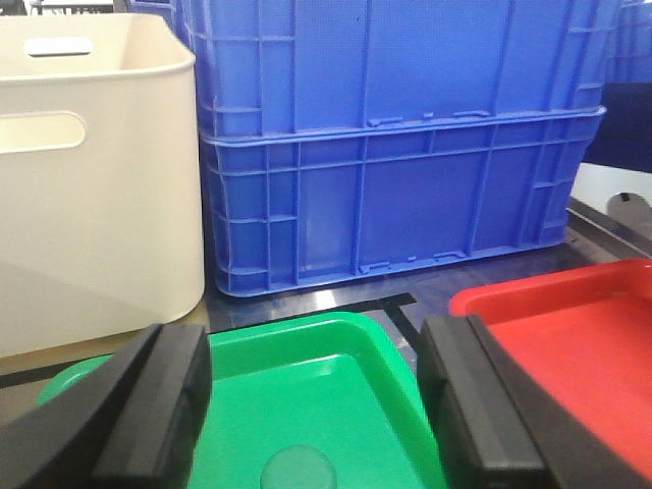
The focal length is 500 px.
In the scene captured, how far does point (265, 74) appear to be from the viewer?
410 mm

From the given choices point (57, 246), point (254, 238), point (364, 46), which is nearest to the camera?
point (57, 246)

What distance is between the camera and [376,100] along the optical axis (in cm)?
45.2

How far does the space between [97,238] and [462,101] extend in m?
0.346

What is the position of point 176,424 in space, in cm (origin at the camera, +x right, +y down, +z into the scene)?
(-2.2, 3.3, 8.3)

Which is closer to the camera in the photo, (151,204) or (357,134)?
(151,204)

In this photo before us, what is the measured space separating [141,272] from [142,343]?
1.116ft

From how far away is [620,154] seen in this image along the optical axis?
0.676 m

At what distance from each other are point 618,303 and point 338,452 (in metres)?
0.335

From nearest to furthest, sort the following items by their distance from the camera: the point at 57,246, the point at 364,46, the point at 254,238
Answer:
the point at 57,246
the point at 364,46
the point at 254,238

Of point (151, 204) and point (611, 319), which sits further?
point (611, 319)

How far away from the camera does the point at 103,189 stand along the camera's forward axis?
1.226ft

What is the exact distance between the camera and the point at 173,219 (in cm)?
41.2

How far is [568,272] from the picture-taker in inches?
19.66

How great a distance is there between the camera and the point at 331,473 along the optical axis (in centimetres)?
25.3

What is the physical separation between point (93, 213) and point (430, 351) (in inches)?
13.34

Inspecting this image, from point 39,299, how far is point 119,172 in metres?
0.125

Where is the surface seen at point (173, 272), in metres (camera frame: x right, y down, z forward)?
(-0.122, 0.042, 0.437)

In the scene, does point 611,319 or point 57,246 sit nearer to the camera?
point 57,246

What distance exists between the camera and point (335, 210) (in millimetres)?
488

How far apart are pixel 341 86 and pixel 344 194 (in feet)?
0.336

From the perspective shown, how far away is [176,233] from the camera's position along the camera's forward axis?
422mm

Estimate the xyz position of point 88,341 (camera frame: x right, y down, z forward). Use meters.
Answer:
(-0.196, 0.102, 0.439)
